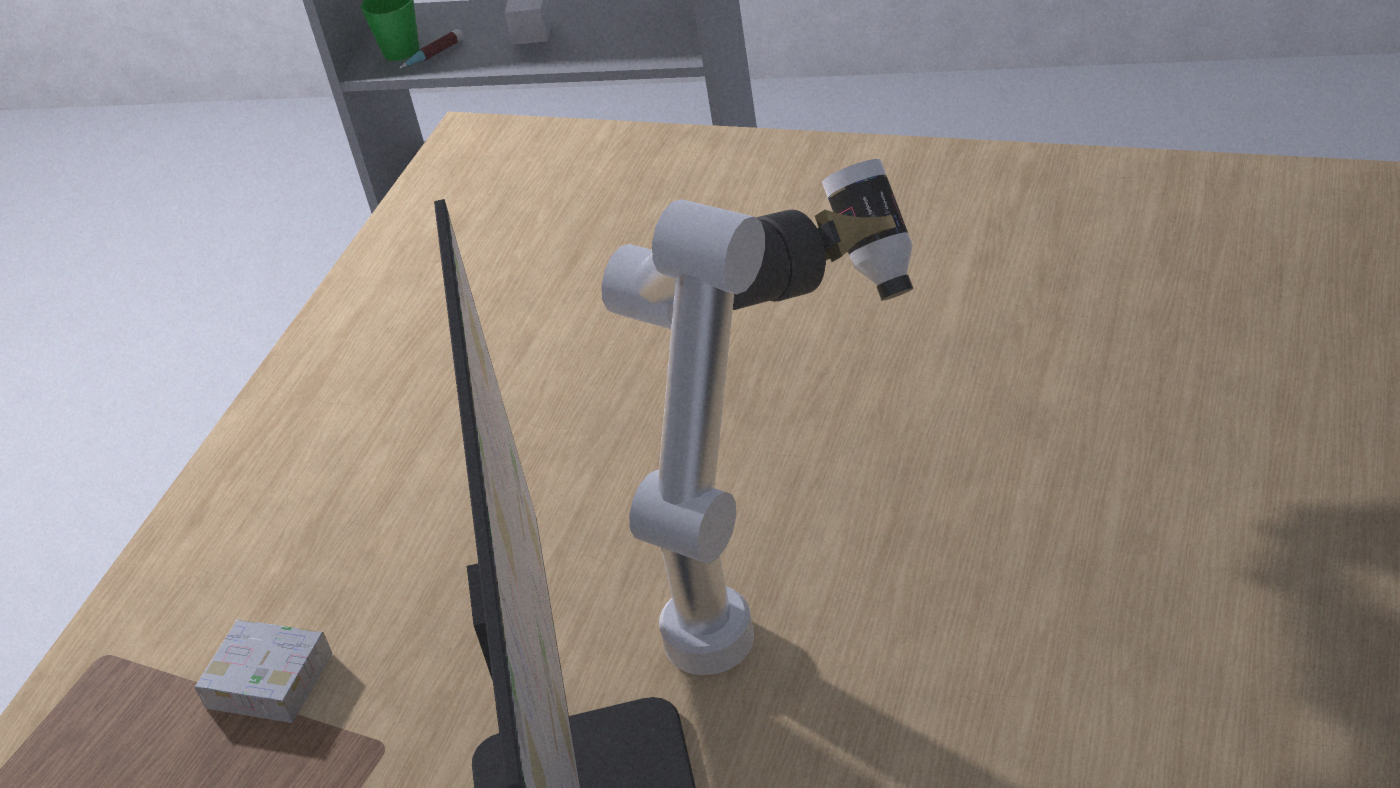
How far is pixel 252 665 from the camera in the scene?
146.7 centimetres

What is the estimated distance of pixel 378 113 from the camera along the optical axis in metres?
2.625

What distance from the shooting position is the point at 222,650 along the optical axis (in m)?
1.485

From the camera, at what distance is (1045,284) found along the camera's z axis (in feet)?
5.733

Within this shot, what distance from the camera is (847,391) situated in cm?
166.8

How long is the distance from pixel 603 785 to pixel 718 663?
5.55 inches

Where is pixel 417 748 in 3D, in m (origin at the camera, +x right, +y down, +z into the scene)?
(-0.230, 0.289, 1.413)

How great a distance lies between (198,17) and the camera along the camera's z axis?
3911mm

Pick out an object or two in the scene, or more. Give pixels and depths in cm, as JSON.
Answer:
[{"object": "bottle", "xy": [882, 247], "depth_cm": 149.8}]

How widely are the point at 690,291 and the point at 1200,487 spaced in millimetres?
524

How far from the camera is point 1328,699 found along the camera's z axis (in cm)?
132.3

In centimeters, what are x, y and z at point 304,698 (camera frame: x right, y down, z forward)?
(-33.4, 25.7, 146.6)

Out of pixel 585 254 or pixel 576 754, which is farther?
pixel 585 254

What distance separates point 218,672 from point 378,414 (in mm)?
359

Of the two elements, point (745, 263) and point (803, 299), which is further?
point (803, 299)

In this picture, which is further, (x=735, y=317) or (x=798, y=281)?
(x=735, y=317)

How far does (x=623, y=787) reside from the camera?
134.2 cm

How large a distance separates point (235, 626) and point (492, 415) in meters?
0.417
